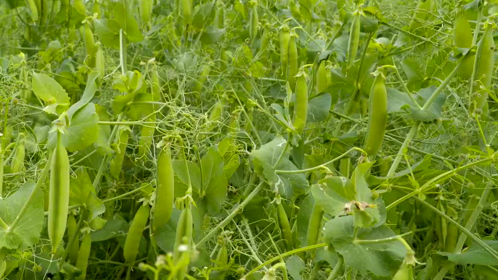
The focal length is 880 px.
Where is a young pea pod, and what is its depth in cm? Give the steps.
Pixel: (59, 194)
Opposite edges: (54, 252), (59, 134)
Apparent span = sqrt((59 - 54)^2 + (252 - 134)^2) = 118 px
Physical span: about 7.2 cm
Distance from the camera = focal length * physical span / apparent span = 880 * 7.2 / 118 = 53.7 cm
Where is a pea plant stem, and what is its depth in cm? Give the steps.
Pixel: (231, 215)
Opposite edges: (196, 247), (264, 183)
Apparent span = sqrt((264 - 196)^2 + (247 - 183)^2) = 93 px
Physical span: about 6.5 cm
Distance from the camera = focal length * physical span / apparent span = 880 * 6.5 / 93 = 61.5 cm
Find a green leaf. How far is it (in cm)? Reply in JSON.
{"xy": [6, 218], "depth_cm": 56.0}
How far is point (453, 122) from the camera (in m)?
0.72
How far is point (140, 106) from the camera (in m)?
0.69
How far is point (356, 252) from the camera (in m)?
0.55
